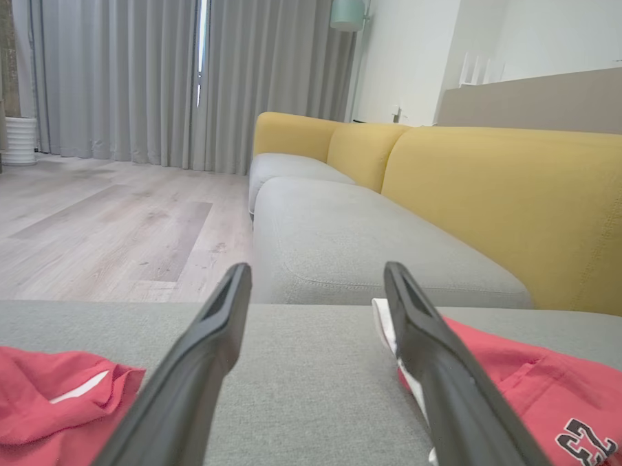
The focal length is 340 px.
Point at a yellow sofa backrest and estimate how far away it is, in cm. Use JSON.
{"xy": [582, 206], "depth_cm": 66.9}
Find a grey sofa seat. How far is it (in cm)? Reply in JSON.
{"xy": [331, 229], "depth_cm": 79.2}
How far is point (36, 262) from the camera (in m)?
1.155
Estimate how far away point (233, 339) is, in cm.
8.1
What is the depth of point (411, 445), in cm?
23.2
